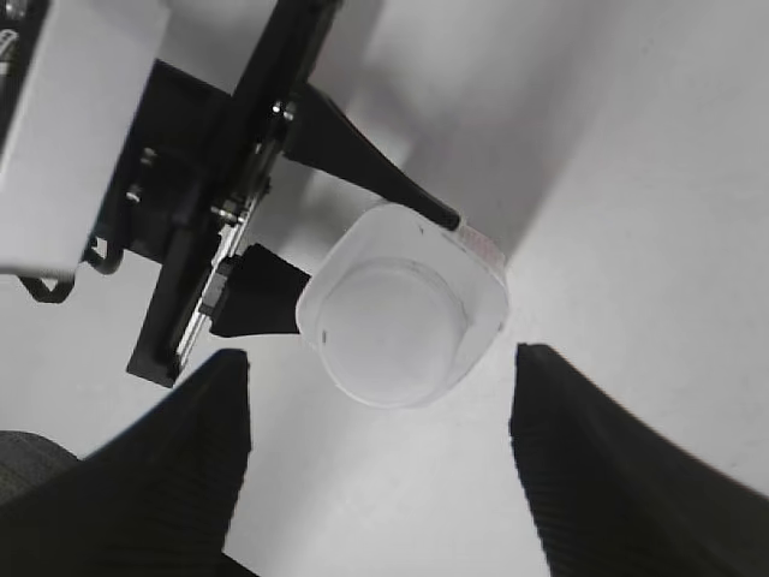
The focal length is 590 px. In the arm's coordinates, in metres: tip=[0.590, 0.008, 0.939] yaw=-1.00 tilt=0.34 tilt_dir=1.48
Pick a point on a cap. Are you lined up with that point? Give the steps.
Cap: at (387, 335)
Going straight down, the gripper lands at: (413, 339)
Error right in the image: about -0.007 m
Error up in the image: about 0.000 m
Image right, in the arm's axes = (cos(yaw), sin(yaw)) = (cos(-1.00), sin(-1.00)) = (0.540, -0.841)
Image up, in the arm's axes = (-sin(yaw), cos(yaw)) = (0.841, 0.540)
Move = error right * image right + error up * image up = -0.007 * (0.540, -0.841) + 0.000 * (0.841, 0.540) = (-0.004, 0.006) m
Goal = tip + move = (0.590, 0.008) + (-0.004, 0.006) = (0.586, 0.014) m
Distance to move = sqrt((-0.004)^2 + 0.006^2) = 0.007 m
Lined up (within 0.02 m)? 0.007 < 0.02, so yes
